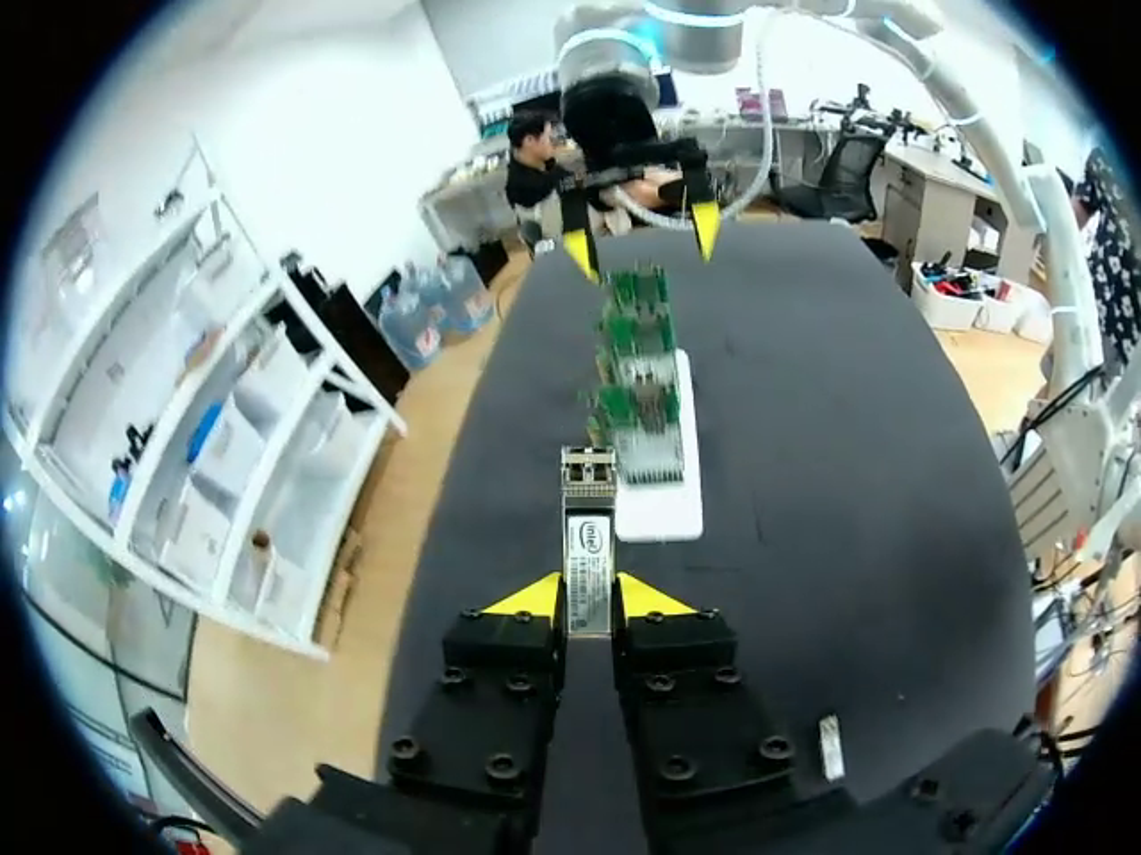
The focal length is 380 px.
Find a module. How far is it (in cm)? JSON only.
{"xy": [635, 408], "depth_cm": 25.0}
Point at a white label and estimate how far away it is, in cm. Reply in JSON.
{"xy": [589, 569], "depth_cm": 10.0}
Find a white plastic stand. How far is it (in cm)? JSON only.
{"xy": [651, 512], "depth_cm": 33.8}
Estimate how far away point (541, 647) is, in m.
0.072
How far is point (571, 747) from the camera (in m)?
0.226
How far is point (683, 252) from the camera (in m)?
0.607
